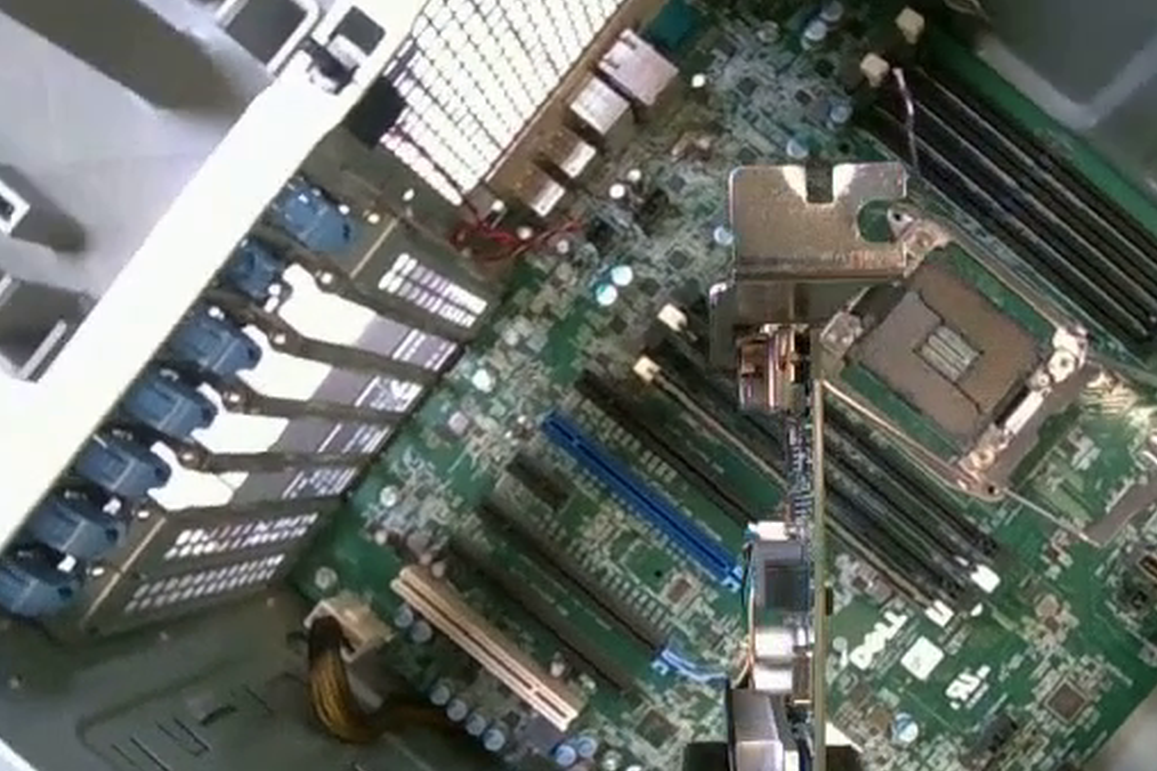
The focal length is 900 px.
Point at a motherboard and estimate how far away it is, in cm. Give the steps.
Location: (564, 500)
Opposite edges: (535, 247), (1124, 720)
Apparent size = sqrt((1124 - 535)**2 + (720 - 247)**2) = 755 px
Actual size ~ 28.7 cm
Distance = focal length * actual size / apparent size = 900 * 28.7 / 755 = 34.2 cm
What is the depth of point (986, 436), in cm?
33.5
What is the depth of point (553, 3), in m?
0.262
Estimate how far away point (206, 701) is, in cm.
27.1
